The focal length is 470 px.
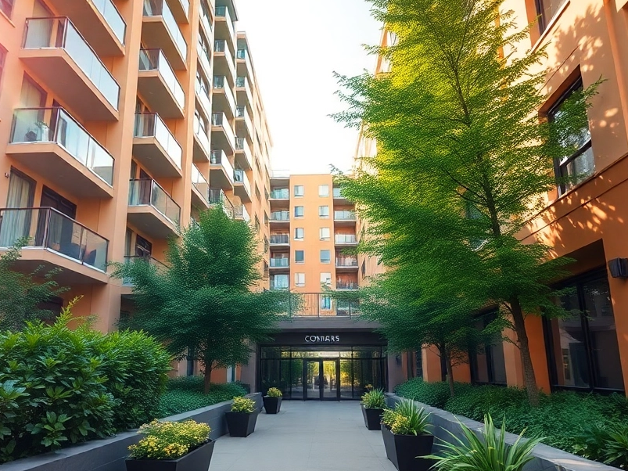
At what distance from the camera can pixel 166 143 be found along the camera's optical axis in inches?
713

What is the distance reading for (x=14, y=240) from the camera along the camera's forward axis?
10.8 metres

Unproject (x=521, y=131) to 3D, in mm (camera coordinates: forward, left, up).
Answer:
(7907, -3305, 1672)

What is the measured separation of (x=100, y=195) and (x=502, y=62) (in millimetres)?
11729

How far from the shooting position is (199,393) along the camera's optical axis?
44.5 ft

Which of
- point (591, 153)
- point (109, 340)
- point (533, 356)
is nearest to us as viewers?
point (109, 340)

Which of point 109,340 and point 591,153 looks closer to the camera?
point 109,340

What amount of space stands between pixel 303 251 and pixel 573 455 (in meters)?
38.9

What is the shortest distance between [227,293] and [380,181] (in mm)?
6418

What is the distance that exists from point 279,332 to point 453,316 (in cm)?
1428

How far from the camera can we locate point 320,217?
45.5 m

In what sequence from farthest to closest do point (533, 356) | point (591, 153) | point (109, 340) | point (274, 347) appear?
point (274, 347), point (533, 356), point (591, 153), point (109, 340)

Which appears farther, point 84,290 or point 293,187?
point 293,187

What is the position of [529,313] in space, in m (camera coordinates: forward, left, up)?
(8.18, -3.58, -1.31)

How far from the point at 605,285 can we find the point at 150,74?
51.9 feet

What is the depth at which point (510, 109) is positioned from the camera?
7798 mm

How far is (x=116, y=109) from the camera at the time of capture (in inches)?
602

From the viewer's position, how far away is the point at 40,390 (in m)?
5.13

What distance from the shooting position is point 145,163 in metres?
18.3

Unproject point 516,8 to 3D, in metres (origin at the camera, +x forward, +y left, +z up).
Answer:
(11.48, -4.67, 5.27)

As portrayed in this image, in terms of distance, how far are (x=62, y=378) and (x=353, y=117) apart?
6.27 meters

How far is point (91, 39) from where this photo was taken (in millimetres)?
14958
